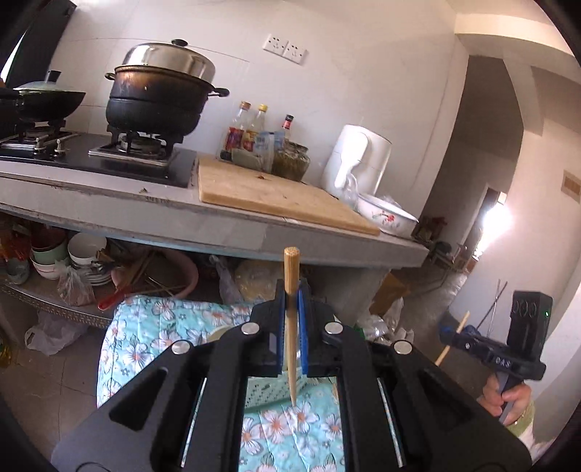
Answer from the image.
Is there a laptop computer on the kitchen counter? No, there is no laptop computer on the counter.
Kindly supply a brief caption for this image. Robotic gripper at work in a home kitchen
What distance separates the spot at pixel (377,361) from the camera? Approx. 2.6 in.
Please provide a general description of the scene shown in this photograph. The photograph shows a kitchen with a concrete counter that holds a gas stove, cookware, bottles and a wooden board, with dishes and plastic bags stored on the shelf beneath. In the foreground, a black gripper is positioned with a wooden stick between its jaws, above a patterned cloth and a pale green basket. At the right, a person's hand holds another black device.
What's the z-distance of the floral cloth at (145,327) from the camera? Approx. 14.2 in.
